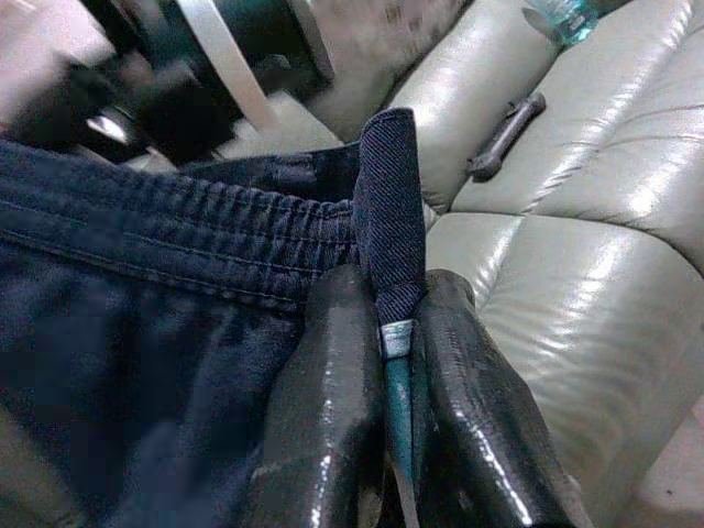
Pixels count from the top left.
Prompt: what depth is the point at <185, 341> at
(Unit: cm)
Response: Roughly 11.8 centimetres from the viewpoint.

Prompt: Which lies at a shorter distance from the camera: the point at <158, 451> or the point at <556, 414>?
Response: The point at <158, 451> is nearer the lens.

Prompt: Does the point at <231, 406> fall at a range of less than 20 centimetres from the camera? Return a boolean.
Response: True

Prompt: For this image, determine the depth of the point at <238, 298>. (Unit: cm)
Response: It's 11.6 centimetres away.

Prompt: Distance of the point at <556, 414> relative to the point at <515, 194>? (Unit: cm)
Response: About 43.5 centimetres apart.

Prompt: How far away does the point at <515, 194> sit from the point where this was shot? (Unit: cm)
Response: Around 83.5 centimetres.

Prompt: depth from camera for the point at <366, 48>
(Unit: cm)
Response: Looks like 106.3 centimetres.

